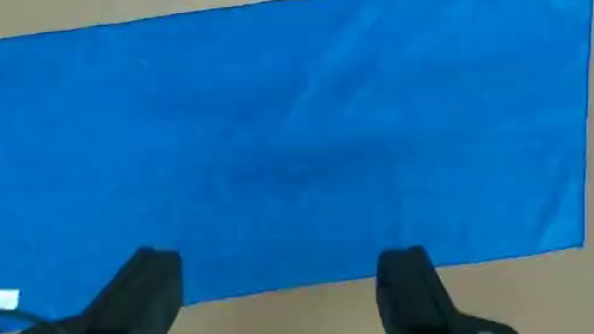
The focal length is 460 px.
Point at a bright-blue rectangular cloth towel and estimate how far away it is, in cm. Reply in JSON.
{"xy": [274, 136], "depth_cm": 52.0}
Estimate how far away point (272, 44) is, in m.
0.499
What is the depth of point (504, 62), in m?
0.515
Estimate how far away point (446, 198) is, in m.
0.548
